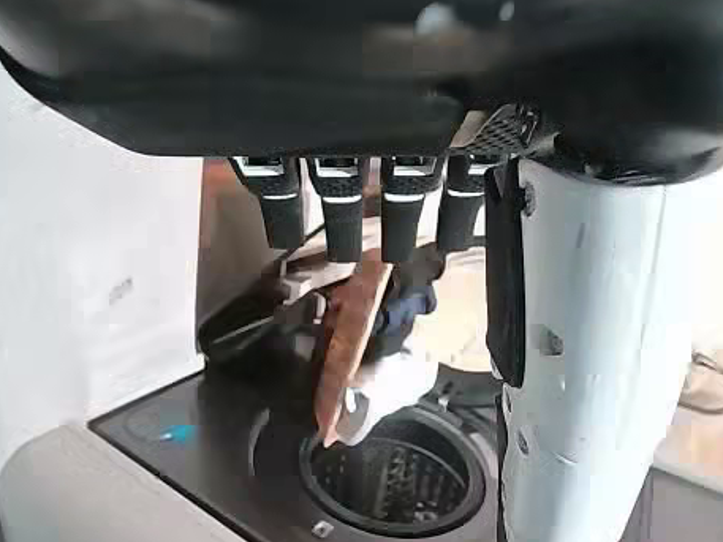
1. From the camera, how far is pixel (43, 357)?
Pixel (43, 357) sits about 42.7 cm away.
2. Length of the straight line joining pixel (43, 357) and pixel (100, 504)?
roughly 13.0 cm
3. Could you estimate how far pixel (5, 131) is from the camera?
It's roughly 35.9 cm from the lens.
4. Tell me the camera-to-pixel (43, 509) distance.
I'd estimate 39.1 cm.
